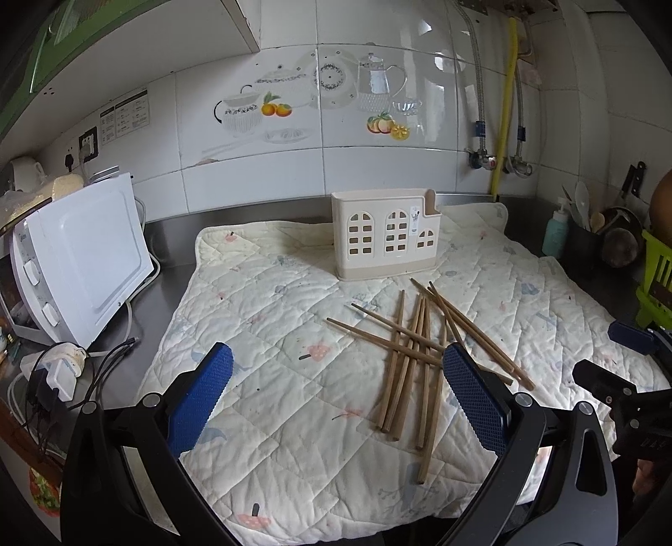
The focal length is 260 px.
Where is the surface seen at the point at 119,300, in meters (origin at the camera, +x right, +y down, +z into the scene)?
(-0.426, 0.055, 0.367)

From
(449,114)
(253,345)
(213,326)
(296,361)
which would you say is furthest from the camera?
(449,114)

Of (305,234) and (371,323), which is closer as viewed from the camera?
(371,323)

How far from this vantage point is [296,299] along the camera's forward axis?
1.315ft

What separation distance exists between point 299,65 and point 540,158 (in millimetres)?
719

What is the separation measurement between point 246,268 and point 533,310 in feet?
1.750

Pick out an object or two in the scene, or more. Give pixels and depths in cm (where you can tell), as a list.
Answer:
- quilted mat (269, 336): 32.6 cm
- cream utensil holder (385, 234): 41.9 cm
- white microwave (79, 261)
- chopsticks (413, 353): 27.7 cm

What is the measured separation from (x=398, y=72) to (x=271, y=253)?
19.89 inches

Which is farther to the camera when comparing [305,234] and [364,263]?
[305,234]

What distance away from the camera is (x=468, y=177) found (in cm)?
57.7

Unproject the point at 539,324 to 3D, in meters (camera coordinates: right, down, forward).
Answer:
(0.301, 0.079, 0.298)

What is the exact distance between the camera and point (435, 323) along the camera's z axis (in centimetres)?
33.4

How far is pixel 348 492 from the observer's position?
0.152m

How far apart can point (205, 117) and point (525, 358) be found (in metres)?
0.715

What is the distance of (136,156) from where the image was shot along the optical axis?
438 millimetres

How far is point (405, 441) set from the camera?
191 millimetres

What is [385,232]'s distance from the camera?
0.417m

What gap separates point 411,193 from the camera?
45.3cm
